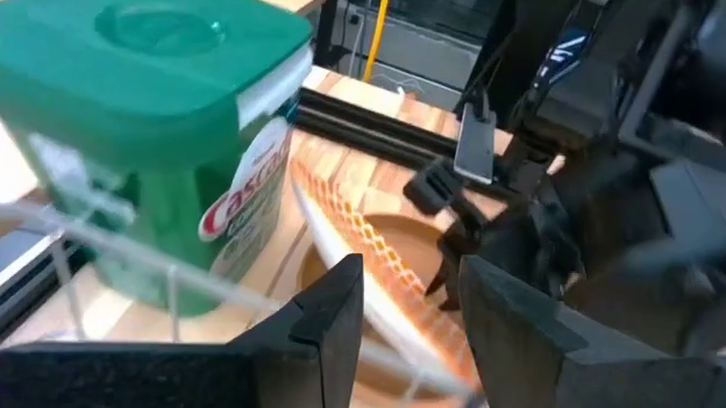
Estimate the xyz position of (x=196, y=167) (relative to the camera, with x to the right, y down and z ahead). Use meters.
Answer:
(-0.081, -0.017, 0.182)

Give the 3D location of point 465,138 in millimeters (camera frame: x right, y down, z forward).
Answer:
(145, -92, 530)

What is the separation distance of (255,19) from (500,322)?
236 millimetres

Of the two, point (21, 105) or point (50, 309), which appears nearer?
point (21, 105)

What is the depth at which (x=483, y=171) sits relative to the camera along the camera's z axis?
484 mm

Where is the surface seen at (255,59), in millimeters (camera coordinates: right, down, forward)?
(-58, -77, 202)

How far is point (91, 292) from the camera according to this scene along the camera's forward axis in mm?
284

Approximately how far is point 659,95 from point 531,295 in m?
0.154

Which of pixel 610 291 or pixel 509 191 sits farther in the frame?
pixel 509 191

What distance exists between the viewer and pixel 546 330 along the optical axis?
0.204 ft

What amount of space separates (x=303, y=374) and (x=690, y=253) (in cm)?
15.1

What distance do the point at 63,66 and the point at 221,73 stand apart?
62 mm

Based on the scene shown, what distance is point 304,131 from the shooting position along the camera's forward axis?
1.606ft

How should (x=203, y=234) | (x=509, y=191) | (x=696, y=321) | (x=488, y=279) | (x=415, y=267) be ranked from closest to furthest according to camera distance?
(x=488, y=279) → (x=696, y=321) → (x=203, y=234) → (x=415, y=267) → (x=509, y=191)

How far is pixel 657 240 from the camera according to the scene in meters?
0.141

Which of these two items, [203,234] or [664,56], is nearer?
[664,56]

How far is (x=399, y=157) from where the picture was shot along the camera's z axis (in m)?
0.477

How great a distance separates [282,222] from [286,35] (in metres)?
0.182

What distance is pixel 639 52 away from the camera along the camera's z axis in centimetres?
18.5

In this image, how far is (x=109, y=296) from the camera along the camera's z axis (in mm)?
285

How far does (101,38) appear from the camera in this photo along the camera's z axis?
0.178 m

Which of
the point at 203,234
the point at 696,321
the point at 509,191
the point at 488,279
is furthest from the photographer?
the point at 509,191

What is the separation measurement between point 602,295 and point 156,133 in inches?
7.67
